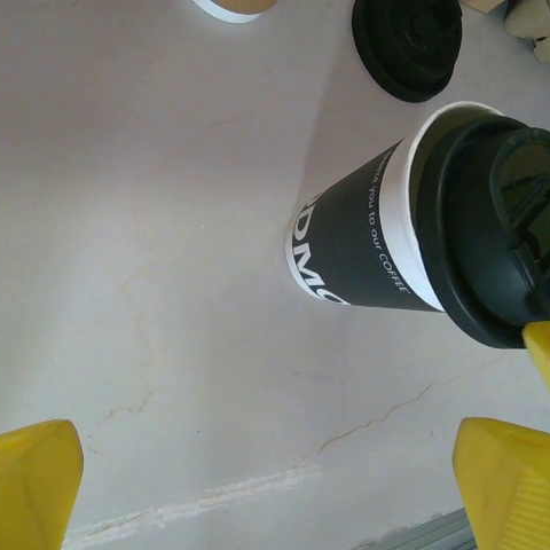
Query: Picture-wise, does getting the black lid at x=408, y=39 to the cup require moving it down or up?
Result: Down
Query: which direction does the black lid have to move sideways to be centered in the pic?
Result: Left
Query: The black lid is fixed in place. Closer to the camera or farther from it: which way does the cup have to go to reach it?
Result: Farther
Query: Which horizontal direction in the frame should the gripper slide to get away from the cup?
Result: Left
